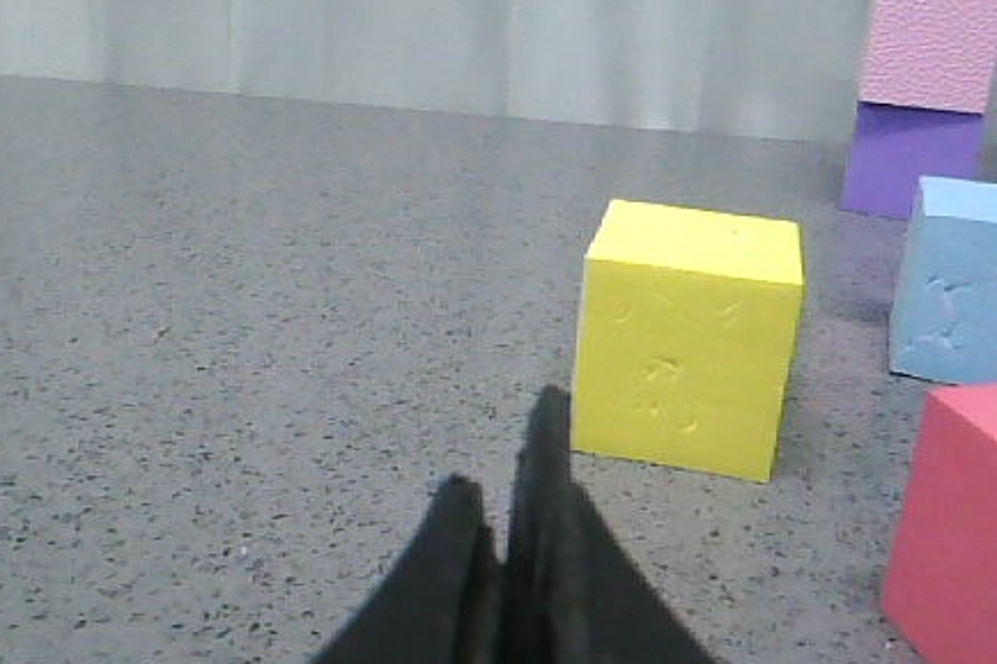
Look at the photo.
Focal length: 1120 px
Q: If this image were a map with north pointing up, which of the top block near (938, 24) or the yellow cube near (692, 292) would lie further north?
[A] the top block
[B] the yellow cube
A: A
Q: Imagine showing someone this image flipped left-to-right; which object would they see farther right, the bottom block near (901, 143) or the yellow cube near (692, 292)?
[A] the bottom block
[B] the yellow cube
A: B
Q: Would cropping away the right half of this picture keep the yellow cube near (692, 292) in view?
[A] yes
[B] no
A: B
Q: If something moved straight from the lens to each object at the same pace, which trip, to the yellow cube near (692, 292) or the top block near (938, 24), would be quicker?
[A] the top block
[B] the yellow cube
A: B
